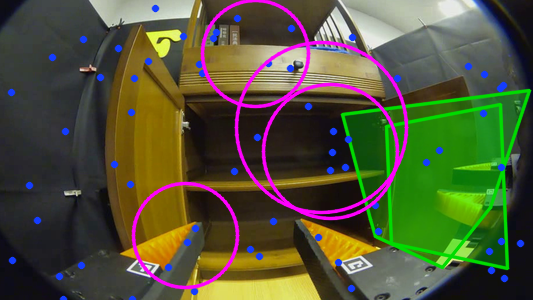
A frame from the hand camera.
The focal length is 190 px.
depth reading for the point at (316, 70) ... 43.2 centimeters.
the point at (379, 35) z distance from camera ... 137.6 centimeters.
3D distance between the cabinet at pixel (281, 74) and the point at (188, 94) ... 23.2 centimeters.
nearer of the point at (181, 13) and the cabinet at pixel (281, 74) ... The cabinet at pixel (281, 74).
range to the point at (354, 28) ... 50.0 centimeters.
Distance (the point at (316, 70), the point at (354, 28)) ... 35.4 centimeters.
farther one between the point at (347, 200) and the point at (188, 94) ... The point at (347, 200).
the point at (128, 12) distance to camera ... 68.1 centimeters.
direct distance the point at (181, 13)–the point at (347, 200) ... 151.6 centimeters.
